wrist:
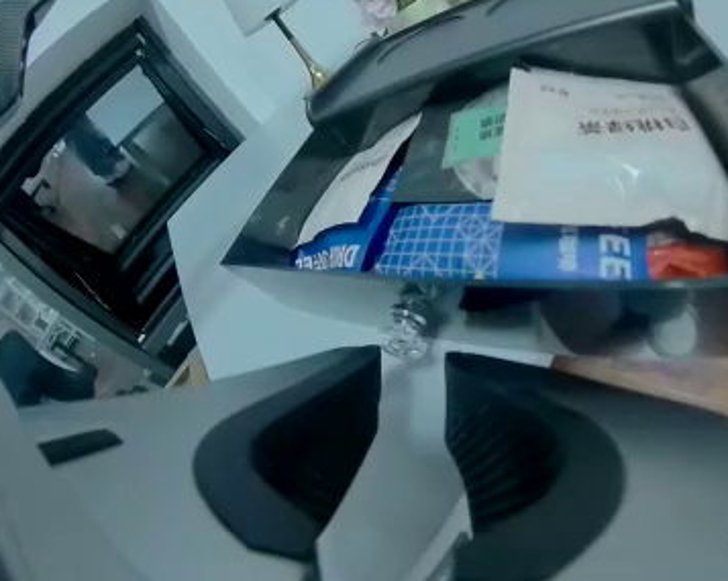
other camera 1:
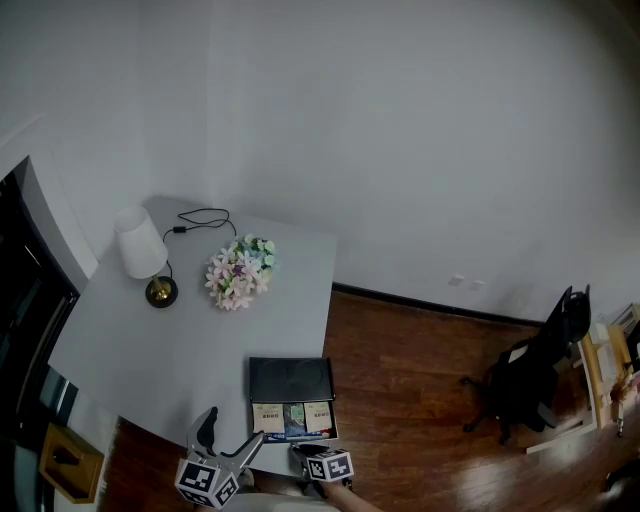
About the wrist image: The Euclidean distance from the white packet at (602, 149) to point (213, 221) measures 51.4 centimeters.
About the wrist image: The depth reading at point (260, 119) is 87.4 centimeters.
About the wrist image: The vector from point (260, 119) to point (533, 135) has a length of 100.5 centimeters.
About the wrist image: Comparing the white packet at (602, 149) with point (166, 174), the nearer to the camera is the white packet at (602, 149).
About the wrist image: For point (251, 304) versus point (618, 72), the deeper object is point (251, 304).
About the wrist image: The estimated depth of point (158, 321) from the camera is 122.1 centimeters.
